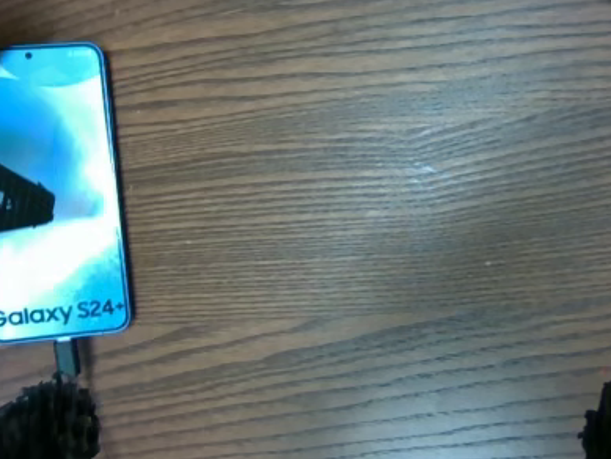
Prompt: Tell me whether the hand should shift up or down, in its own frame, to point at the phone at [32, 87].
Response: Up.

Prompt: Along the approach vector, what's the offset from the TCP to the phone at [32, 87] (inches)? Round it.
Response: About 8 in.

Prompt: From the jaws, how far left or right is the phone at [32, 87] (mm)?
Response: Left: 175 mm.

